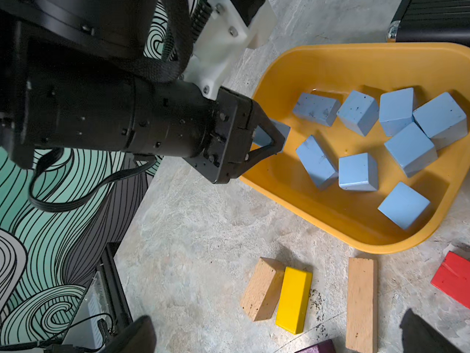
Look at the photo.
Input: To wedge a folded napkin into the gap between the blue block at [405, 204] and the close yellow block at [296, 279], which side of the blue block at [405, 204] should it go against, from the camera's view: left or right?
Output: left
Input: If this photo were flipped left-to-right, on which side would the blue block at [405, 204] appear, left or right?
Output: left
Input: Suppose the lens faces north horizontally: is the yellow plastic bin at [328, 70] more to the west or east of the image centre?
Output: east
